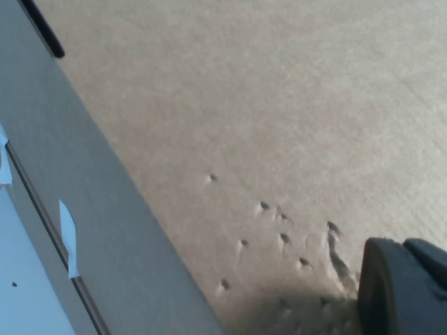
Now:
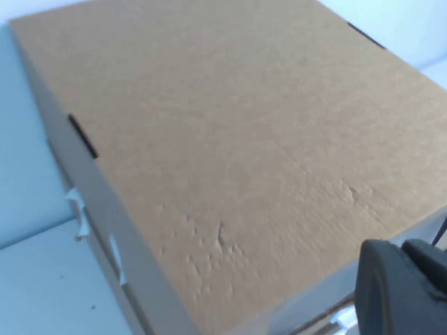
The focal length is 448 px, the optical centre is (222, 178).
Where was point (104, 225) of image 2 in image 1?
[51, 185]
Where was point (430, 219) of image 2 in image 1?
out of view
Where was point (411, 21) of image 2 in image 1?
out of view
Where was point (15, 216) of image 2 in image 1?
out of view
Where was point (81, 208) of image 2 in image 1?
[2, 144]
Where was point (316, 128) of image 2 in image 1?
[446, 53]
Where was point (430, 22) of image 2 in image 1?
out of view
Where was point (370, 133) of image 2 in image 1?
out of view
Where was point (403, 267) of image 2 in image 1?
on the gripper
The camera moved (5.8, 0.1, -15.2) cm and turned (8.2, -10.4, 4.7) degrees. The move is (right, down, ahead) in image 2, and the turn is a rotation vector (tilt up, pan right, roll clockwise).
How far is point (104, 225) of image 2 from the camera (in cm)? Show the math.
In image 1: (51, 185)
Lens distortion: small
With the camera's turn undone = (51, 185) rotated by (-8.2, 10.4, -4.7) degrees = (141, 258)
Shift in x = 141 − 104 = 37 px
Pixels from centre = 141 − 222 = -81 px
Depth = (focal length × move right − pixels from centre × move ahead) / shift = (448 × 5.8 − (-81) × (-15.2)) / 37 = (2598.4 − 1231.2) / 37 = 1367.2 / 37 = 37.0 cm
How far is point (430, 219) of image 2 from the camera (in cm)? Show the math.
In image 1: out of view, so can't triangulate
Depth by eye ≈ 29.4 cm
